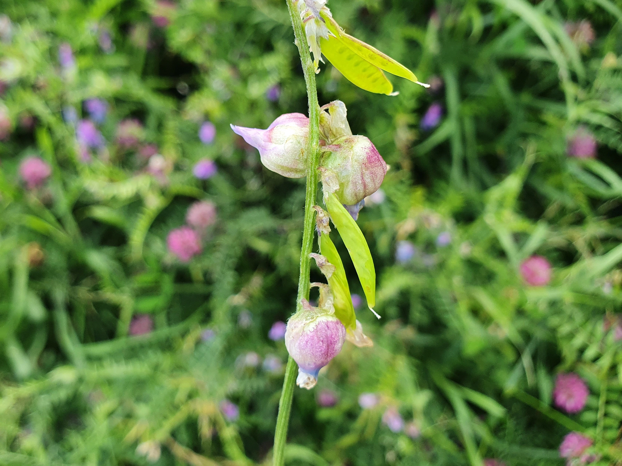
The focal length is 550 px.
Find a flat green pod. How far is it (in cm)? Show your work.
Pixel: (354, 246)
Edge pixels: (331, 193), (378, 317)
Span in the image = √((378 - 331)² + (317 - 193)²) = 133 px
Real span ≈ 1.9 cm
Depth = focal length · real span / span in the image = 550 · 1.9 / 133 = 7.9 cm
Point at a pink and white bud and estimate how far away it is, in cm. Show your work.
Pixel: (314, 336)
Edge pixels: (303, 386), (326, 284)
Span in the image = √((326 - 303)² + (386 - 284)²) = 105 px
Real span ≈ 1.5 cm
Depth = focal length · real span / span in the image = 550 · 1.5 / 105 = 7.9 cm
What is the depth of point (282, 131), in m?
0.08
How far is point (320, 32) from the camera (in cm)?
7.4
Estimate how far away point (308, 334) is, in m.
0.08
